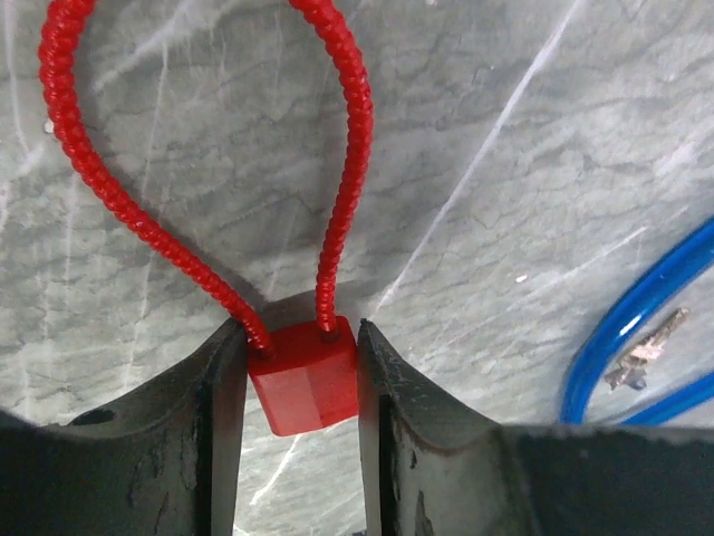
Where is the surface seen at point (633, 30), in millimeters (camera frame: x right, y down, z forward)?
(64, -55, 116)

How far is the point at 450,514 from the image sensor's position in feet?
0.166

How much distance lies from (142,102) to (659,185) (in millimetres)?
156

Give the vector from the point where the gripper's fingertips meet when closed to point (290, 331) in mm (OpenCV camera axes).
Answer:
(-5, 2, 3)

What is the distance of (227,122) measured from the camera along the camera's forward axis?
102 mm

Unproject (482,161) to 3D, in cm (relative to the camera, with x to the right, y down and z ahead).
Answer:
(3.3, -2.8, 13.1)

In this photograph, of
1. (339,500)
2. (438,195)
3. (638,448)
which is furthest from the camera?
(339,500)

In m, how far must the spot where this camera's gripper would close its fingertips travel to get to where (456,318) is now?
0.062

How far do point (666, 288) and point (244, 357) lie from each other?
165 mm

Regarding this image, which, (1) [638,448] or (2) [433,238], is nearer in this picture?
(1) [638,448]

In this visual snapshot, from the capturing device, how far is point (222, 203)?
11.6 cm

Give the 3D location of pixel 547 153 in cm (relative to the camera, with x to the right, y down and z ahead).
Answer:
(5.2, -3.2, 13.6)

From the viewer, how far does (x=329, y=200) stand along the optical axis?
0.410 ft

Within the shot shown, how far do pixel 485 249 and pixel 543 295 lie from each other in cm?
4.5

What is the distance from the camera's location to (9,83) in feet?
0.274

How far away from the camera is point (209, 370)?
9.7cm

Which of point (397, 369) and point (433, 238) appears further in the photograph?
point (433, 238)

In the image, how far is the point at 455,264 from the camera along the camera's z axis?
158mm

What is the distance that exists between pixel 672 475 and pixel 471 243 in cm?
12.4

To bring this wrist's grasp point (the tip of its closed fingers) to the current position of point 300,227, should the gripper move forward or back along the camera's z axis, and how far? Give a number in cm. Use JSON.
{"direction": "back", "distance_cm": 2.0}

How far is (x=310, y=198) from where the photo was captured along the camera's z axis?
12.3cm

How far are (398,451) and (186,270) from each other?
0.255 feet

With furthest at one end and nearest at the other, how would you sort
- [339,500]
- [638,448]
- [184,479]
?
[339,500]
[184,479]
[638,448]

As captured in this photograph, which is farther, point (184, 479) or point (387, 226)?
point (387, 226)

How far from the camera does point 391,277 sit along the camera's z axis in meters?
0.154

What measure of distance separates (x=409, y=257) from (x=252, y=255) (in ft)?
0.161

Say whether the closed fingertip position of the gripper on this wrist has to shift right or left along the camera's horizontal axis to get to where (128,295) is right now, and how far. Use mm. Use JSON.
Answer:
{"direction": "left", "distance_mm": 46}
